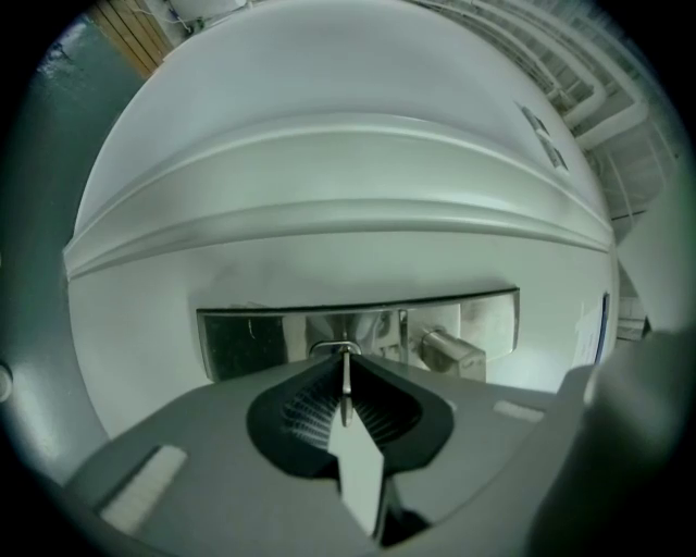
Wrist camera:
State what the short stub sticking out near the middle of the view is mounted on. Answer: The short stub is on the shiny metal plate.
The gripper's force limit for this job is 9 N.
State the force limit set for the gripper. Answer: The gripper's force limit is 9 N.
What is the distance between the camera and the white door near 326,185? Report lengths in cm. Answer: The depth is 12.6 cm.
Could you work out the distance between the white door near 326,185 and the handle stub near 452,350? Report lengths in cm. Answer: Just about 15.2 cm.
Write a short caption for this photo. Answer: Gripper facing a shiny metal plate
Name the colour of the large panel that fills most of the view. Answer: White
